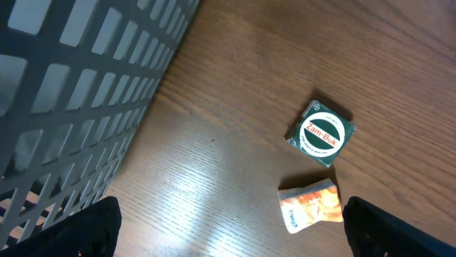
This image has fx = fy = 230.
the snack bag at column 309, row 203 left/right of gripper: right
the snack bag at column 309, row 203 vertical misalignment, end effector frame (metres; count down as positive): 0.138
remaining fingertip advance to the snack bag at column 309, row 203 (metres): 0.148
